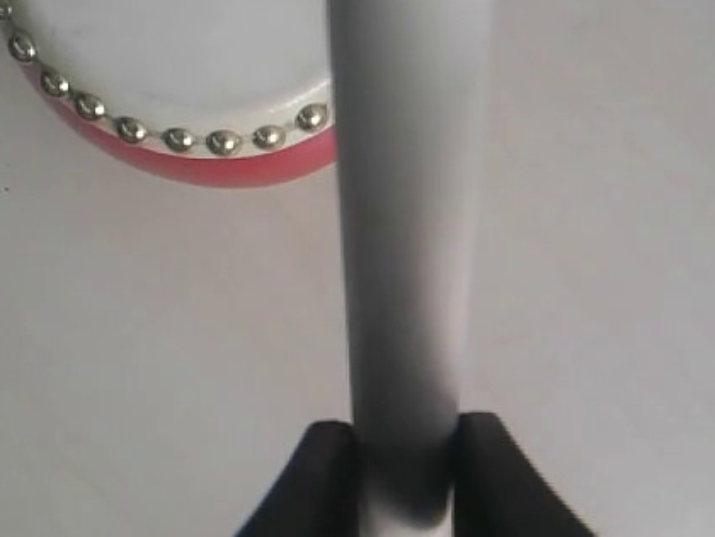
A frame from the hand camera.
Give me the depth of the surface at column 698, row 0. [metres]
approx. 0.339 m
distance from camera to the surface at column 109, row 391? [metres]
approx. 0.335 m
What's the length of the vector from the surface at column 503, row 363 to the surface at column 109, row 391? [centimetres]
approx. 15.8 cm
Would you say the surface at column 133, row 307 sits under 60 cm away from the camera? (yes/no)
yes
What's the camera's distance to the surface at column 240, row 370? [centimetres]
approx. 33.8 cm
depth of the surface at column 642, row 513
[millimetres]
approx. 356 mm
